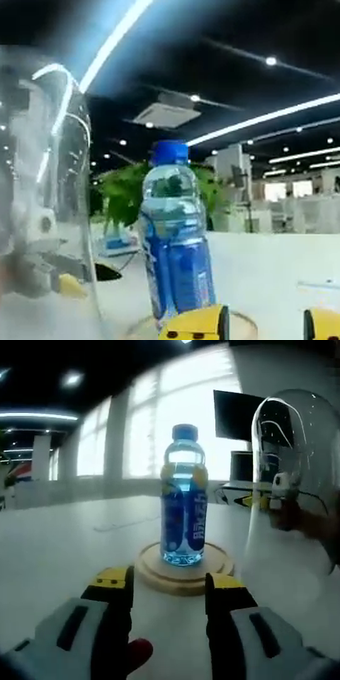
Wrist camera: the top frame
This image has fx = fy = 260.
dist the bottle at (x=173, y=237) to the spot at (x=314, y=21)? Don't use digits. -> three hundred four centimetres
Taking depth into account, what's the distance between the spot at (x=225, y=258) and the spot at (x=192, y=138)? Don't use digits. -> four hundred eighty-four centimetres
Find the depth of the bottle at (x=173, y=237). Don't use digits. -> twenty-four centimetres
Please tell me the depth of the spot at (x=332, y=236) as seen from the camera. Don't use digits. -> eighty-five centimetres
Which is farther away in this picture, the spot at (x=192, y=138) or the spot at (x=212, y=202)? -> the spot at (x=192, y=138)
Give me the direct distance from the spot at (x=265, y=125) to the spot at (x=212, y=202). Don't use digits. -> four hundred forty-three centimetres
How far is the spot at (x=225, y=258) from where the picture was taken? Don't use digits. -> seventy-three centimetres
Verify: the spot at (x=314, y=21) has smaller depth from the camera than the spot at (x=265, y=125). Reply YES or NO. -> YES
